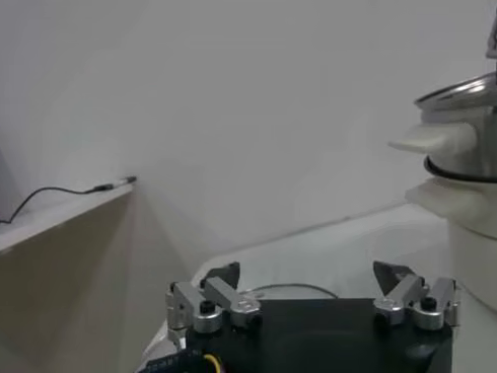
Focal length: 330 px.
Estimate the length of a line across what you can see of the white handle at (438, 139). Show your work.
Real span ≈ 7.4 cm
Endpoints: (394, 141), (476, 138)
Apparent span = sqrt((476 - 394)^2 + (141 - 138)^2) = 82 px
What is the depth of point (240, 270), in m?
0.612
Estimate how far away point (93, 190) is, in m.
0.674
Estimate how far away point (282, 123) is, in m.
0.664
